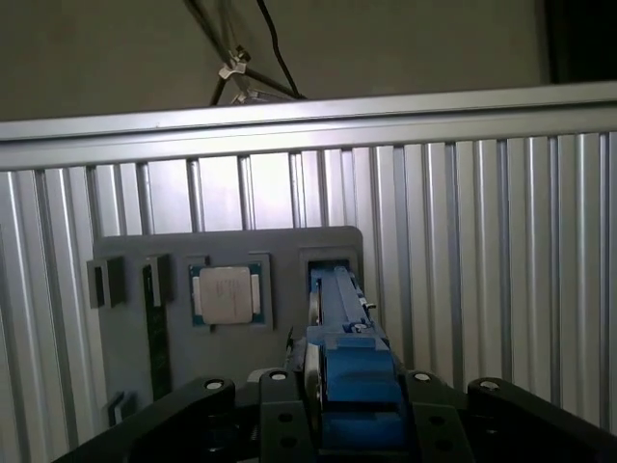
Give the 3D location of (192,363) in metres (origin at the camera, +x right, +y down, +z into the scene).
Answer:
(-0.092, 0.101, 0.294)

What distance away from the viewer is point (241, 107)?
0.286 m

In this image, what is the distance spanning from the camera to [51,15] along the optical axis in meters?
1.054

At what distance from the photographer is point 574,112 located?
0.955ft

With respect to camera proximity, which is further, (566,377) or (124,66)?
(124,66)

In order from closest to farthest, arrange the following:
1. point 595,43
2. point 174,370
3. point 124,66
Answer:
point 174,370
point 595,43
point 124,66

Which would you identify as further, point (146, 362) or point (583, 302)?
point (583, 302)

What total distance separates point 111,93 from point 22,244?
3.041 feet

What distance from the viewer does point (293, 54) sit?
104.5 cm

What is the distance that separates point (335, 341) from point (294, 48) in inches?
42.61

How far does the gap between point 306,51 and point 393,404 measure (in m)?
1.096

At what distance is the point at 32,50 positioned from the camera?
1.060 m

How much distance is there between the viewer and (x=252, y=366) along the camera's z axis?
295 mm

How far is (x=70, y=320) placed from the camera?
0.982 feet

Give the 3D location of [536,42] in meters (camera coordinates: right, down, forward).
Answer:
(0.636, -0.536, 1.050)

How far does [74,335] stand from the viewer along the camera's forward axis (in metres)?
0.300

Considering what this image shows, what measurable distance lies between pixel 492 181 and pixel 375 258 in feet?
0.359

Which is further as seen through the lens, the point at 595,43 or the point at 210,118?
the point at 595,43

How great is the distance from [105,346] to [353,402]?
0.264 meters

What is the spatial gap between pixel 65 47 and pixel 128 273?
43.31 inches

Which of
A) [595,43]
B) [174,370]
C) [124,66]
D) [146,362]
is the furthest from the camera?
[124,66]

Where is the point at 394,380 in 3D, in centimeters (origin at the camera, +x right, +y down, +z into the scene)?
(2.2, 3.9, 10.0)

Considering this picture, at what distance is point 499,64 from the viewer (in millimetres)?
1051
